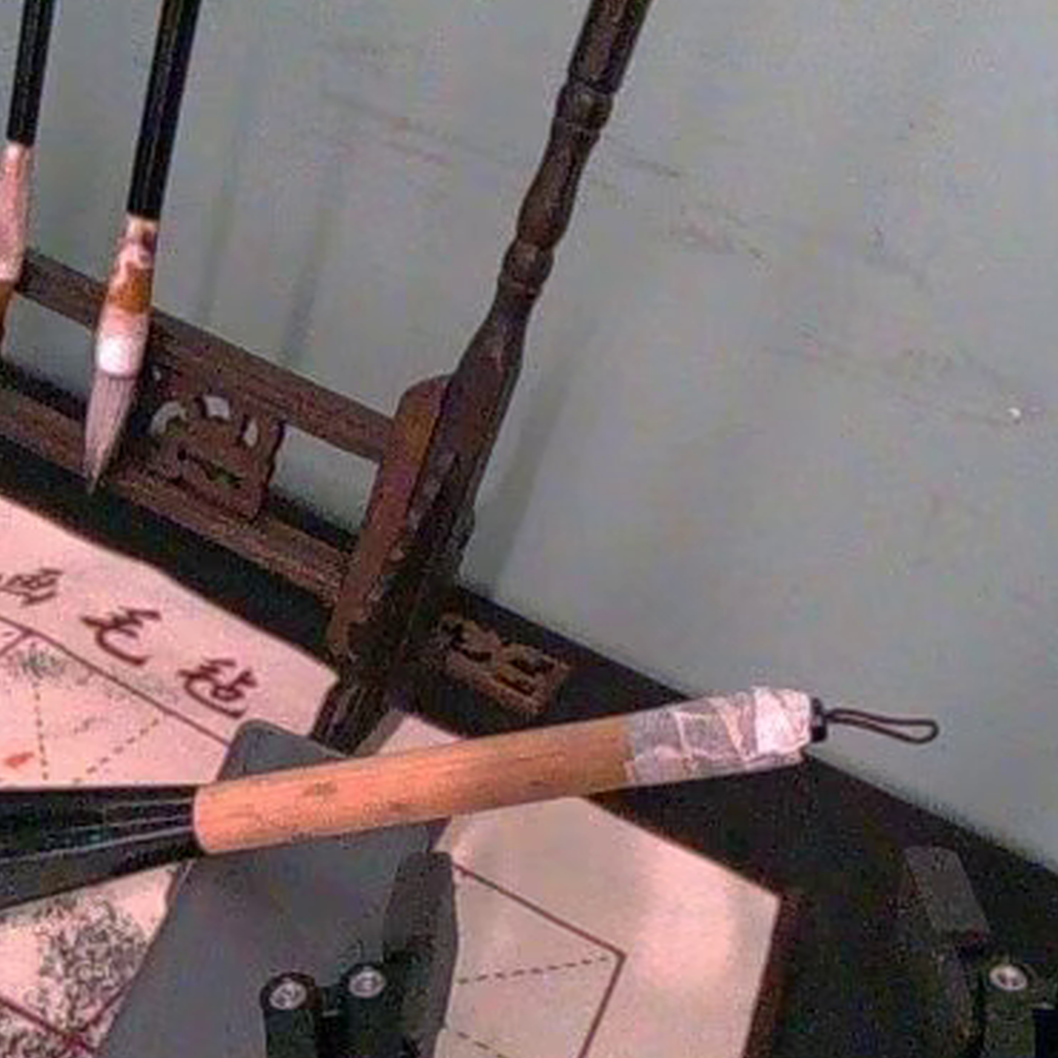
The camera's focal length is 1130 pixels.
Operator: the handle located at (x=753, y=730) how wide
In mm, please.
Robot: about 13 millimeters
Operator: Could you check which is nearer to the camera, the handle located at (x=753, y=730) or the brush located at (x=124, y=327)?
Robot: the handle
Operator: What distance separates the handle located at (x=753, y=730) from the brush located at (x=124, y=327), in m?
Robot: about 0.210 meters
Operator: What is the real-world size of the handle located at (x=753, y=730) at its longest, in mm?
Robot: about 114 millimeters
